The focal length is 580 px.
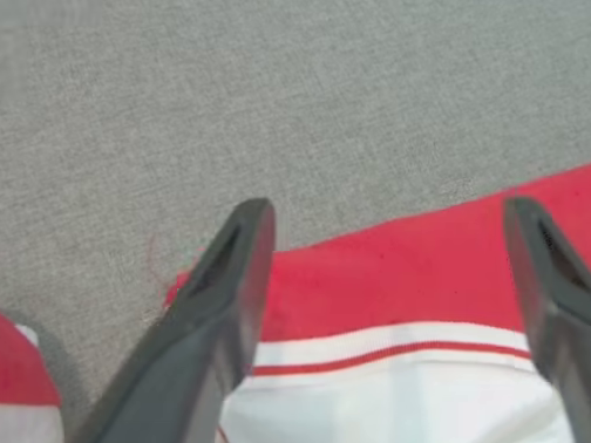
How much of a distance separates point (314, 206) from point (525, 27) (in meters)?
0.158

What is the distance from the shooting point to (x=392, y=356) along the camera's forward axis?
213 millimetres

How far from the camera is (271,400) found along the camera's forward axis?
21.0 cm

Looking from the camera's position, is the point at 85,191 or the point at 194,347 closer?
the point at 194,347

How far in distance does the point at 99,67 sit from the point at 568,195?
8.72 inches

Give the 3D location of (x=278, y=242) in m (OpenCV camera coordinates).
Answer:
(-0.006, 0.008, 0.244)

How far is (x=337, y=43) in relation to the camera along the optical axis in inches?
10.95

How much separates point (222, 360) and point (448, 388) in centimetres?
14.7

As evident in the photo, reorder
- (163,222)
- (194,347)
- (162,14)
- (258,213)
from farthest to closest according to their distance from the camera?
(162,14), (163,222), (258,213), (194,347)

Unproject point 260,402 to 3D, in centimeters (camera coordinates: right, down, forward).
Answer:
(-1.1, 6.3, 21.0)

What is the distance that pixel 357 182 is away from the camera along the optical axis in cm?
25.4

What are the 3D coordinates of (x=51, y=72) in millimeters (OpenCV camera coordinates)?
(-106, -66, 267)

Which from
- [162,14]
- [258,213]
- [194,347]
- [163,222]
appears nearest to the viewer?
[194,347]

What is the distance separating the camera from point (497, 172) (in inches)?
10.20

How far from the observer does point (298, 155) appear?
0.256 meters

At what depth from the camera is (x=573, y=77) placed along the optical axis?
0.280 m

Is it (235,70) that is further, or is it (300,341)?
(235,70)

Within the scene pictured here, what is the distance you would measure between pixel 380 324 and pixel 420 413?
0.114 ft

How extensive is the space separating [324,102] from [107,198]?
10.1 centimetres

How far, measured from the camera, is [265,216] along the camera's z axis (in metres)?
0.106

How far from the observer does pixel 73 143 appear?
255 mm

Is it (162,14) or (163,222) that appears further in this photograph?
(162,14)

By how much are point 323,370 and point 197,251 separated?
0.070m
